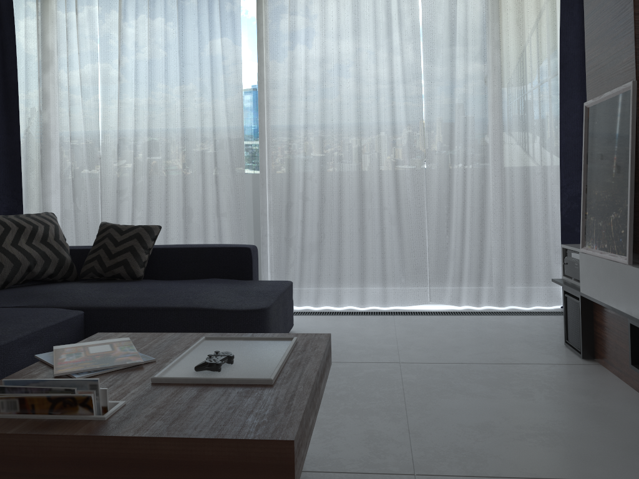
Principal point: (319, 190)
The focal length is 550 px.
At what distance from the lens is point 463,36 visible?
383 cm

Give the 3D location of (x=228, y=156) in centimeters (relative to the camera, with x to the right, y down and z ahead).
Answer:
(-67, -25, 406)

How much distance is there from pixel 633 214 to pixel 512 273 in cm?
173

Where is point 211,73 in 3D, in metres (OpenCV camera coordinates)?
(-0.78, -0.85, 4.02)

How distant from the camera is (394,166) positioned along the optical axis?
12.5 feet

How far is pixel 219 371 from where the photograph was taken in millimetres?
1408

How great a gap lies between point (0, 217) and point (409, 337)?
2.45 metres

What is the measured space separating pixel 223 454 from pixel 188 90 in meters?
3.39

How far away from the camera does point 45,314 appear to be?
2416mm

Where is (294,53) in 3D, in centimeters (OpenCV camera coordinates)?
(-17, -97, 390)

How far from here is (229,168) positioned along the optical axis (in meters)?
4.06

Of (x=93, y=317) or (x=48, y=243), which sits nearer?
(x=93, y=317)

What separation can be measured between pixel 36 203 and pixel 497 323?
3.44m

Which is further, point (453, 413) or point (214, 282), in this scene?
point (214, 282)

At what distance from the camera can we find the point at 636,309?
2.03m

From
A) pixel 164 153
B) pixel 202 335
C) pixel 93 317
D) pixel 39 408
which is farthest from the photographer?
pixel 164 153

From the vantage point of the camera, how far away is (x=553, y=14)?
3.74 metres

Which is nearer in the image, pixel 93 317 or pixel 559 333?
pixel 93 317

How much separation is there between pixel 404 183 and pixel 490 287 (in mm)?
930

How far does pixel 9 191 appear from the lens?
4.16 metres

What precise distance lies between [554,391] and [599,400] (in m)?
0.16

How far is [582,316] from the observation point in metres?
2.59

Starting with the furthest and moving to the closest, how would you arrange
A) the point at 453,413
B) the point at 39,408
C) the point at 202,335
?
1. the point at 453,413
2. the point at 202,335
3. the point at 39,408
